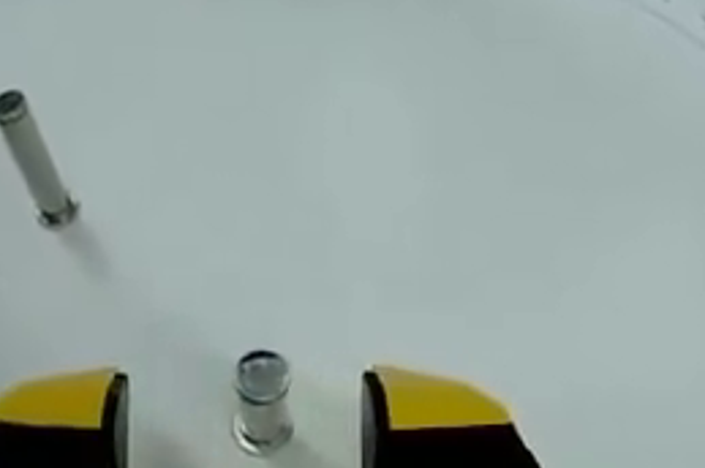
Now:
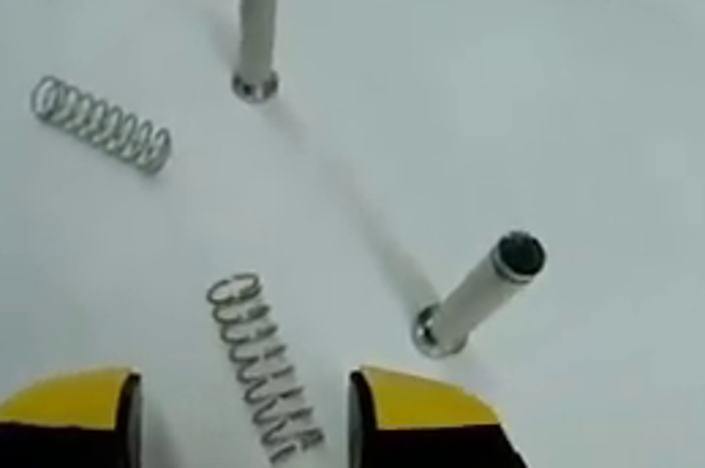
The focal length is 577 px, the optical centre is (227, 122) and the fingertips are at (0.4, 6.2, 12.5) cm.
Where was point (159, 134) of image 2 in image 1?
out of view
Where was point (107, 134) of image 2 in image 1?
out of view
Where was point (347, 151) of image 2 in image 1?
[149, 262]
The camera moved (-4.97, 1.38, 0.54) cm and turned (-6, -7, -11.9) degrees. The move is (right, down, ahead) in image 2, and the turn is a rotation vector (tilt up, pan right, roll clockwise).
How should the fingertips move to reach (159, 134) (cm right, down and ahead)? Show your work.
Match in image 1: out of view, so can't triangulate
Estimated depth ≈ 18.5 cm
Right of the camera = (x - centre x) × depth / focal length = (159 - 227) × 18.5 / 577 = -2.2 cm
Down from the camera = (y - centre y) × depth / focal length = (134 - 122) × 18.5 / 577 = 0.4 cm
From the fingertips = (right, down, depth) - fingertips = (-2.2, 0.4, 18.5) - (0.4, 6.2, 12.5) = (-2.6, -5.8, 6.0) cm
Between the fingers? no
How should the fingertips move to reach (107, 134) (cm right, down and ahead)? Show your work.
Match in image 1: out of view, so can't triangulate
Estimated depth ≈ 18.7 cm
Right of the camera = (x - centre x) × depth / focal length = (107 - 227) × 18.7 / 577 = -3.9 cm
Down from the camera = (y - centre y) × depth / focal length = (134 - 122) × 18.7 / 577 = 0.4 cm
From the fingertips = (right, down, depth) - fingertips = (-3.9, 0.4, 18.7) - (0.4, 6.2, 12.5) = (-4.3, -5.8, 6.2) cm
Between the fingers? no
